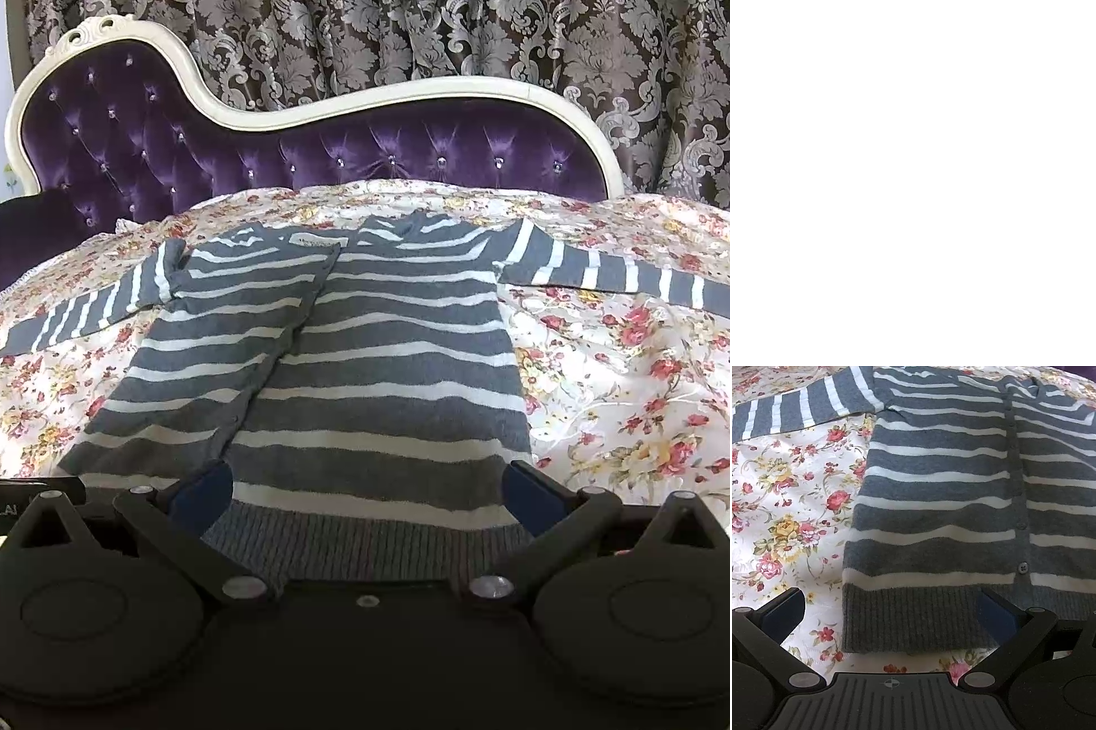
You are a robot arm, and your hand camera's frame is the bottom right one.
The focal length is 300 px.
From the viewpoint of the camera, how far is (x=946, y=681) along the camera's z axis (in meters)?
0.064

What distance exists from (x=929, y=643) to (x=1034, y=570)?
96mm

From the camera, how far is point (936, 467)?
11.15 inches

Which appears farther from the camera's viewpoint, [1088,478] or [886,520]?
[1088,478]

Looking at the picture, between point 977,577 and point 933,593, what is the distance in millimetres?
33

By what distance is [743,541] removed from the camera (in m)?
0.232

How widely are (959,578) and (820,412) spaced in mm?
278

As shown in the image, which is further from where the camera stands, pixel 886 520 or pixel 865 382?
pixel 865 382

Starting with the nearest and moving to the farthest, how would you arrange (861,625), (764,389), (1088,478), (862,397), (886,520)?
(861,625)
(886,520)
(1088,478)
(862,397)
(764,389)

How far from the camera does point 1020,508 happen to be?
245 millimetres

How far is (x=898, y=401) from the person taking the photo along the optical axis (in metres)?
0.335

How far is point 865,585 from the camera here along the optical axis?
0.199 metres

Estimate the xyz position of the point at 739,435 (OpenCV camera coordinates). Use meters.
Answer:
(-0.225, -0.143, 0.315)

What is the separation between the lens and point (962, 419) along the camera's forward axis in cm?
32.7

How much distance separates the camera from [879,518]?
241 millimetres

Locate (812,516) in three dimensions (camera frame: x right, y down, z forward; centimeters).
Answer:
(-9.1, -2.8, 25.6)

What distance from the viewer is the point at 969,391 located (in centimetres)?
36.9

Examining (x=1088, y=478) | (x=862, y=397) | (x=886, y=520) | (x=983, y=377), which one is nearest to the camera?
(x=886, y=520)

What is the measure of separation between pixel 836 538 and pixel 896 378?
28.4cm

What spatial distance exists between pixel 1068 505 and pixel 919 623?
180mm

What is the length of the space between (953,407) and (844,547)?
237mm

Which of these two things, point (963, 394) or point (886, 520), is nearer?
point (886, 520)

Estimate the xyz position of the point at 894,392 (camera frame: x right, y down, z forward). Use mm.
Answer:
(-23, -202, 349)
